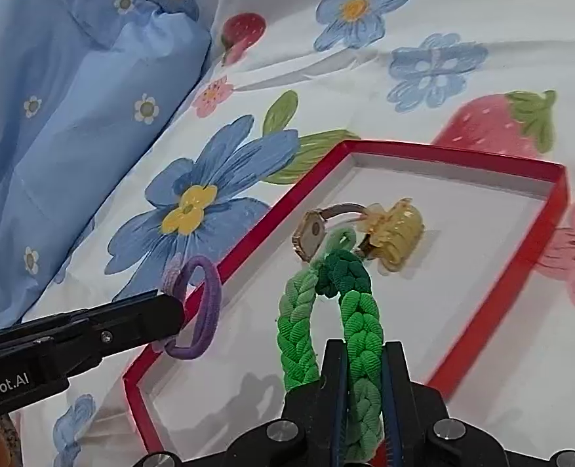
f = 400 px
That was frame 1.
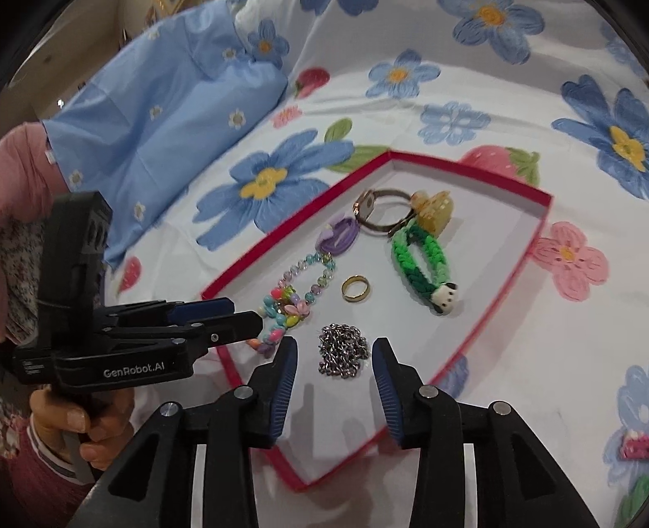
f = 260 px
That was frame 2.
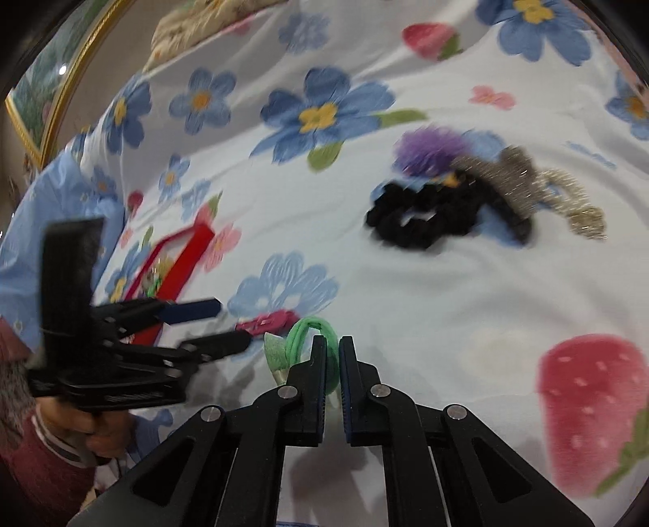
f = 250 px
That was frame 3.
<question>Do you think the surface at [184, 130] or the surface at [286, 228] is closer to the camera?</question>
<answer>The surface at [286, 228], it seems.</answer>
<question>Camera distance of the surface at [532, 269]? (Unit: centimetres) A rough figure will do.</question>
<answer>About 12cm.</answer>
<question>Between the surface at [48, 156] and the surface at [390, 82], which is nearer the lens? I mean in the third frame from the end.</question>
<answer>The surface at [390, 82].</answer>
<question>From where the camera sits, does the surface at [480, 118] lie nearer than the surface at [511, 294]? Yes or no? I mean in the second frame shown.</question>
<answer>no</answer>
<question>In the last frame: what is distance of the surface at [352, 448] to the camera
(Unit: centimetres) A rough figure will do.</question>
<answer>About 11cm from the camera.</answer>
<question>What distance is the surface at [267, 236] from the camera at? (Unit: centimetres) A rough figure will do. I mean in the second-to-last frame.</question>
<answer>Roughly 26cm from the viewpoint.</answer>
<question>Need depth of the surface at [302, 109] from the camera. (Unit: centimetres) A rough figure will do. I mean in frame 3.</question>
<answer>The surface at [302, 109] sits about 41cm away.</answer>
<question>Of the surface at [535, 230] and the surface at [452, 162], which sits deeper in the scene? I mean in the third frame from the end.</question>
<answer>The surface at [452, 162] lies farther out.</answer>
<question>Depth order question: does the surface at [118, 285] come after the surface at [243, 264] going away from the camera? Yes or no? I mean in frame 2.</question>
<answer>yes</answer>
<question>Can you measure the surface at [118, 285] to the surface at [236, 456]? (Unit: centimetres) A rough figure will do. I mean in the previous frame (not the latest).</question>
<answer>My estimate is 52cm.</answer>
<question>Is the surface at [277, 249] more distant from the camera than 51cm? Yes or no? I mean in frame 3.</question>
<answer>no</answer>
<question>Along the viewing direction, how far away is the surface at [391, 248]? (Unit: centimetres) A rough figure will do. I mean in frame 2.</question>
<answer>I'd say 22cm.</answer>
